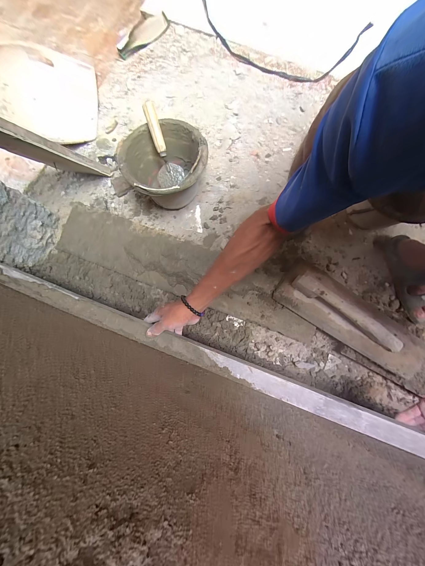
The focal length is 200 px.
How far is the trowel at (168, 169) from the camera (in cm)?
61.1
